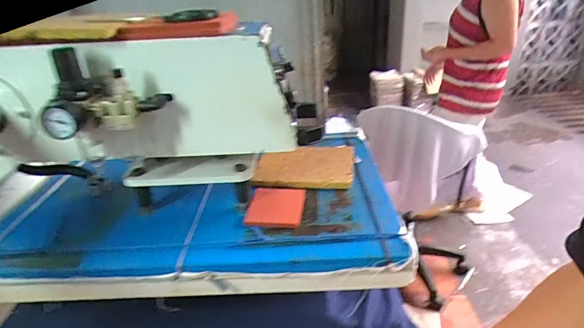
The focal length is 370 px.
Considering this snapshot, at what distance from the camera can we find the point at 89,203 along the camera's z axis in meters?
0.59

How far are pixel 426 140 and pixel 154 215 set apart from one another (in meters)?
0.98

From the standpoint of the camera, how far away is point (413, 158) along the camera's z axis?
4.282 ft

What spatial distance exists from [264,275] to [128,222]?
231 millimetres

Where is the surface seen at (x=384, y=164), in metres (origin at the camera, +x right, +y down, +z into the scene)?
(0.329, 0.003, 1.327)

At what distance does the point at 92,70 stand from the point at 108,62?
24 millimetres

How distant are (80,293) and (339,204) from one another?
370mm

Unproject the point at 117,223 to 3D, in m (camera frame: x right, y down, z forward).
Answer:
(-0.258, 0.089, 0.552)

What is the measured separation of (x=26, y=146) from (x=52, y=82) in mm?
140

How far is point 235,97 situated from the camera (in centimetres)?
50.1

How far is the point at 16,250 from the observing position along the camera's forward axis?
1.667ft

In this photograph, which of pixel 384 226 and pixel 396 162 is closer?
pixel 384 226

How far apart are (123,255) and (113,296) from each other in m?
0.05

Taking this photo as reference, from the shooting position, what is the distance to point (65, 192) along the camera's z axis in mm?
608

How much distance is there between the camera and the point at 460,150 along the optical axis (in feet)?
4.21

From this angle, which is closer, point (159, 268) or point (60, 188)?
point (159, 268)

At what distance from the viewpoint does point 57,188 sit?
1.997 feet

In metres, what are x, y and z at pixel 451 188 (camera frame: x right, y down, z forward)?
(0.576, 0.088, 1.345)

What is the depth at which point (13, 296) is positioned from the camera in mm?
484

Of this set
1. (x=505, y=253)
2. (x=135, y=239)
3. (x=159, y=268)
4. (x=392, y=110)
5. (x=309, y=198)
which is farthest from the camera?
(x=505, y=253)

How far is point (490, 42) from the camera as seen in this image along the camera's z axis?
165.1 cm

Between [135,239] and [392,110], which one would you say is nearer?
[135,239]

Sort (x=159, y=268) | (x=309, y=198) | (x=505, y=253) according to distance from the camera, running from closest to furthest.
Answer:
(x=159, y=268)
(x=309, y=198)
(x=505, y=253)
